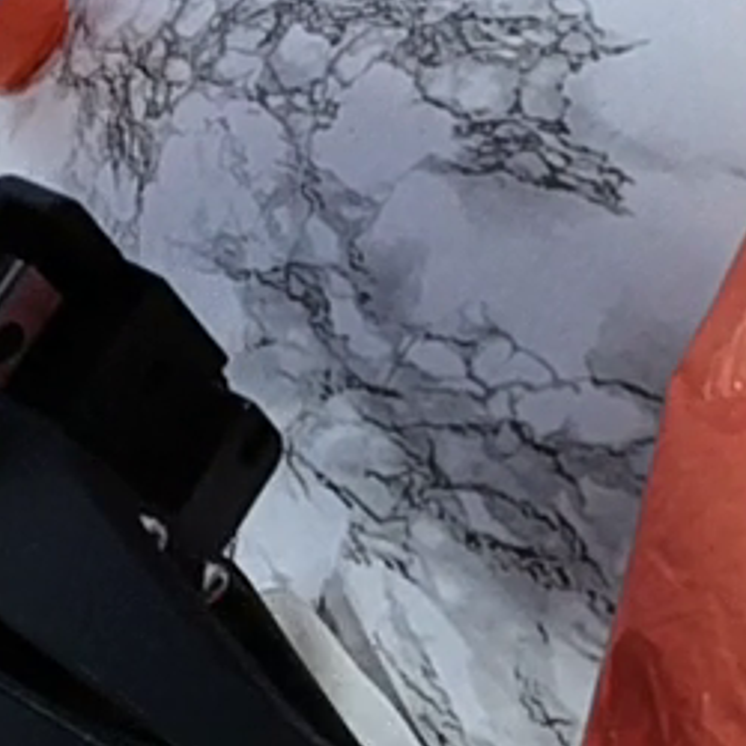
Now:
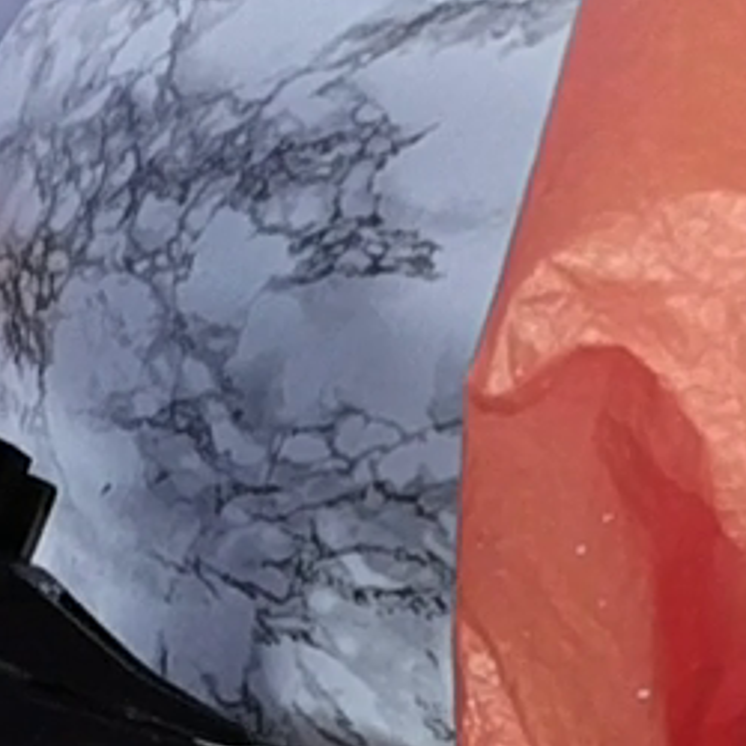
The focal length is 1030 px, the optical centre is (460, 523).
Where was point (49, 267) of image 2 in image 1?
[167, 73]
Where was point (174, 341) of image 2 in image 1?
[302, 195]
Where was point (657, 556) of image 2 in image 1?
out of view
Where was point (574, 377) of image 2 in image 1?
out of view
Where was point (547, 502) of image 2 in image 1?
out of view
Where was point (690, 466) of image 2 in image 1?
out of view
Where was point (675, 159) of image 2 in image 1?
out of view
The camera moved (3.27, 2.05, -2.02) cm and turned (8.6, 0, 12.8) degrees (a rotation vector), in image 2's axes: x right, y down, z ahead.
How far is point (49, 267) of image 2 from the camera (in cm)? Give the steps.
Match in image 1: (167, 73)
Lens distortion: too large to triangulate
Estimated depth: about 43.2 cm
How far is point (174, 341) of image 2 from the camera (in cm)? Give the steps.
Match in image 1: (302, 195)
Lens distortion: too large to triangulate
Estimated depth: about 34.3 cm
